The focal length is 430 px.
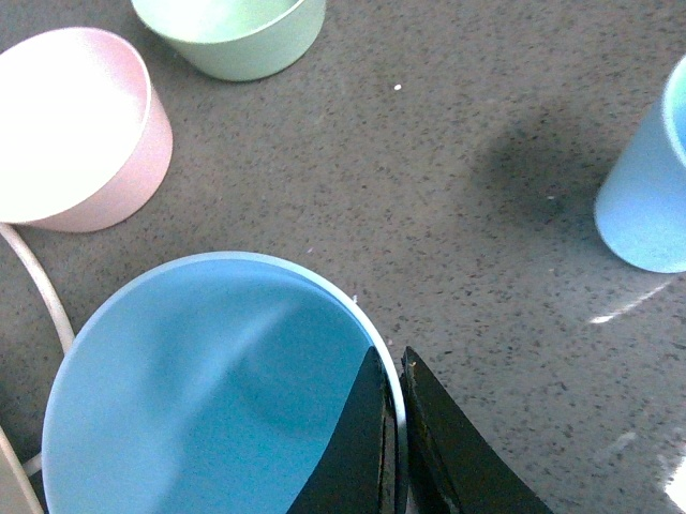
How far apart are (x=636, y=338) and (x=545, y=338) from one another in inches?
1.59

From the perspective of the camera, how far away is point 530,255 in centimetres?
21.6

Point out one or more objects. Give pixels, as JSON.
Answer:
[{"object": "cord", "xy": [44, 284]}]

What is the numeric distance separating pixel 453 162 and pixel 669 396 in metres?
0.151

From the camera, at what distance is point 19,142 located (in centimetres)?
26.2

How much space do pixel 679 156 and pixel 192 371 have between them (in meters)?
0.172

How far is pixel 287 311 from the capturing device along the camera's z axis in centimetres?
15.4

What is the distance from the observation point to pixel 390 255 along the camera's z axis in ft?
0.743

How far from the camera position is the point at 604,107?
23.3 cm

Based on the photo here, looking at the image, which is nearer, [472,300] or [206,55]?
[472,300]

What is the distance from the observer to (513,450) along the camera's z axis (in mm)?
190

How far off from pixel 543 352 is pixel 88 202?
0.234 meters

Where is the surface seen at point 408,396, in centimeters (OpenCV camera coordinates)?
(1.3, 2.5, 8.1)

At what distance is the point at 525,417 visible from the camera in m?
0.194

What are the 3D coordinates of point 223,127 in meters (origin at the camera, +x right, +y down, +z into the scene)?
(-0.075, -0.085, 0.267)

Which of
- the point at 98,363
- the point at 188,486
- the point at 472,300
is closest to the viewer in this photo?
the point at 98,363

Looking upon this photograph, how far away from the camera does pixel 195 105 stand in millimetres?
276

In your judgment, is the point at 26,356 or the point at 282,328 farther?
the point at 26,356
